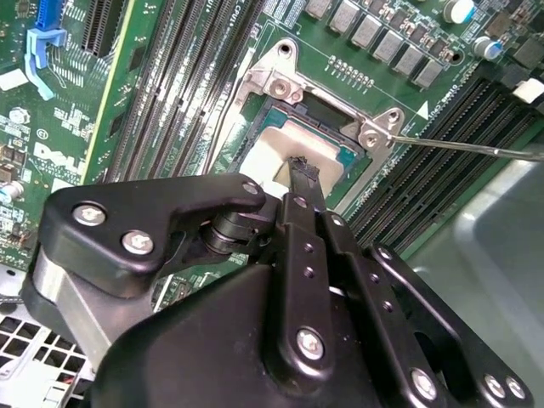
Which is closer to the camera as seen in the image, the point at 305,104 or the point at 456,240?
the point at 305,104

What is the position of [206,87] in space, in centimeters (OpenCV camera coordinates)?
(-2.7, -4.8, 14.3)

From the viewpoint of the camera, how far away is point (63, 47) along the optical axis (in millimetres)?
137

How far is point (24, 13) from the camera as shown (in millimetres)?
115

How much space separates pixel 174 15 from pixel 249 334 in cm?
11.9

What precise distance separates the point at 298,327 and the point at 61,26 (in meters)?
0.145

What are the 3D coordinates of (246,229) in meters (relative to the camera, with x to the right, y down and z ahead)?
(-0.008, 0.010, 0.114)

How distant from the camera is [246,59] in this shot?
0.449 feet

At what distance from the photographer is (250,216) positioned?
0.369 feet

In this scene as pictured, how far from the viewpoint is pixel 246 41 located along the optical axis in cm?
13.3

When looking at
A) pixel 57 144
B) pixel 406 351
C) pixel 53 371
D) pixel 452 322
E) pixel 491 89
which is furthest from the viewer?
pixel 53 371

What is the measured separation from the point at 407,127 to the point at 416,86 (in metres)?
0.019

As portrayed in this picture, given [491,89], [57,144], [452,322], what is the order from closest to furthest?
[452,322]
[491,89]
[57,144]

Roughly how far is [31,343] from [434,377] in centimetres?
27.1

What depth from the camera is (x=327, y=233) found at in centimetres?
11.9

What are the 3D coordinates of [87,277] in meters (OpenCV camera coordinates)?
(-0.038, 0.016, 0.069)

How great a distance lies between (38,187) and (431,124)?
0.197m

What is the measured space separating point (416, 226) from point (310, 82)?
97 mm

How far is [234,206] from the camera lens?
107mm

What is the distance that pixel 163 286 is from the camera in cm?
21.2

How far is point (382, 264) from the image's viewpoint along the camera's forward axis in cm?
11.6

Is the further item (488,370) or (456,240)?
(456,240)
